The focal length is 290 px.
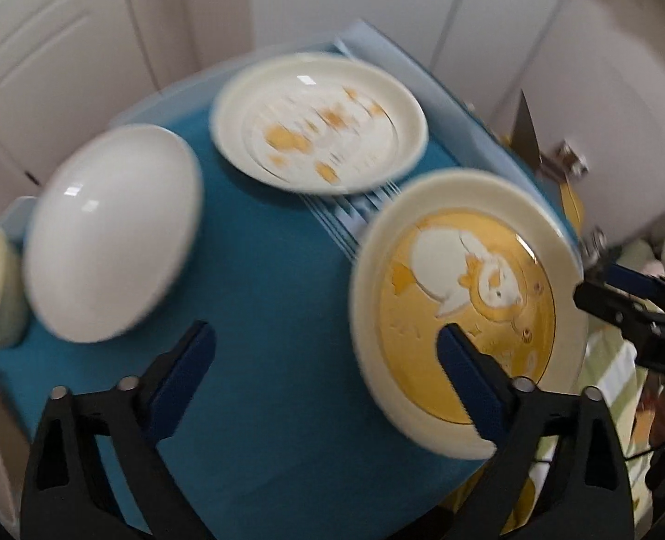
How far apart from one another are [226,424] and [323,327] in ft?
0.364

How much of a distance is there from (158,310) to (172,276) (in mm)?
45

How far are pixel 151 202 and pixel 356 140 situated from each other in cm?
21.4

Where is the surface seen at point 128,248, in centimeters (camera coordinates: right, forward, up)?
(-19.1, 21.6, 1.8)

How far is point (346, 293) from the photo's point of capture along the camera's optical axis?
0.770ft

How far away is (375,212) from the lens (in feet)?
0.871

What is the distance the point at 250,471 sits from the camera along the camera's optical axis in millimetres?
172

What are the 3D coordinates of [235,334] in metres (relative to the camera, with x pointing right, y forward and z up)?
(-0.077, 0.212, -0.052)

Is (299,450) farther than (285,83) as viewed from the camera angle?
No

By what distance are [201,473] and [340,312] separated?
18.0cm

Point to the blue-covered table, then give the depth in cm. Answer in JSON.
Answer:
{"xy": [258, 333], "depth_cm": 21.5}

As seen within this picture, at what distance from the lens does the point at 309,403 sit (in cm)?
19.8

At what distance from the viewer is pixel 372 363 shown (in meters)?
0.177

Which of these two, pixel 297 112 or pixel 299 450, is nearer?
pixel 299 450

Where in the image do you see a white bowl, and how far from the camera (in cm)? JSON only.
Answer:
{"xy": [114, 232], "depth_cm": 21.3}

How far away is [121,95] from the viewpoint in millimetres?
747

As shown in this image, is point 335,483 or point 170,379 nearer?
point 170,379

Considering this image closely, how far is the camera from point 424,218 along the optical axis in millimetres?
234

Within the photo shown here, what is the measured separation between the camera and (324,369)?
0.209 m
